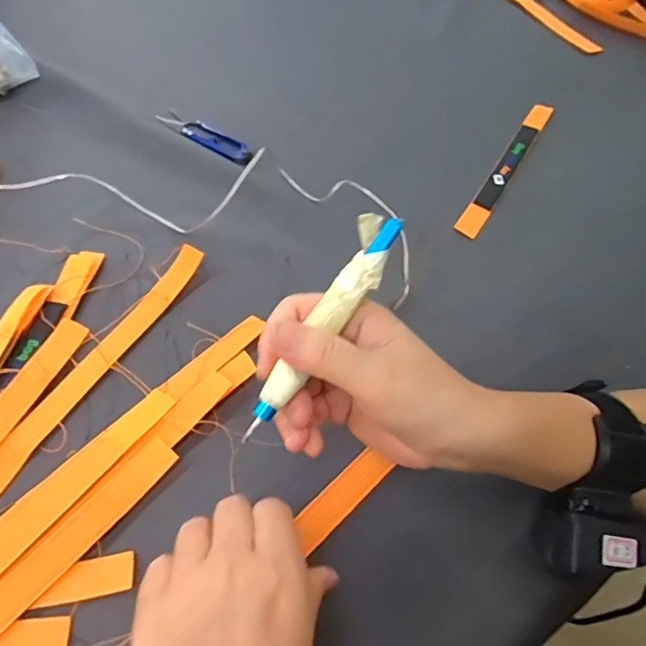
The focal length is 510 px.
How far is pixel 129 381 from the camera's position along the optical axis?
0.355 meters

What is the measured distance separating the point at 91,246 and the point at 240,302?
0.453 ft

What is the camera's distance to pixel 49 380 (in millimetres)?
348

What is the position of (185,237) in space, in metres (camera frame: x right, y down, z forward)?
(-0.116, -0.072, 0.429)

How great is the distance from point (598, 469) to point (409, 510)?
0.109 meters

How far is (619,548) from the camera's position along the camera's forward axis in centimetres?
26.7

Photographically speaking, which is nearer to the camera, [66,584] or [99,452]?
[66,584]

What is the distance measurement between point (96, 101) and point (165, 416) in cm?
37.1

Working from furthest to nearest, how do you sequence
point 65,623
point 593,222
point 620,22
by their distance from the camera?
point 593,222 > point 620,22 > point 65,623

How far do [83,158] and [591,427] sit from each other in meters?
0.477

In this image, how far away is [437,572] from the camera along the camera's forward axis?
0.978 ft

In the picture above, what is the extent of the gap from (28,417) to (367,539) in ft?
0.760

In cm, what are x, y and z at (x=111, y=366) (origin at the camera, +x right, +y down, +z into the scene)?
(-14.9, 3.1, 35.9)

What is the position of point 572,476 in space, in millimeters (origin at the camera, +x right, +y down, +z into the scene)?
(134, 83, 274)

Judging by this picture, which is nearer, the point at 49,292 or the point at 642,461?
the point at 642,461

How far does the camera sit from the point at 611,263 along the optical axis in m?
1.032

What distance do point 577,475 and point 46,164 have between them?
19.87 inches

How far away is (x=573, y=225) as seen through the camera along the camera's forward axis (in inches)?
39.49

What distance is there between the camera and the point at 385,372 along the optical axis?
242 mm

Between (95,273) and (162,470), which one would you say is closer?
(162,470)

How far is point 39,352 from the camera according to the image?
0.354 metres

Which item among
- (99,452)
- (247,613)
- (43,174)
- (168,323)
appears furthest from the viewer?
(43,174)

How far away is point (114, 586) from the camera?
0.283 metres
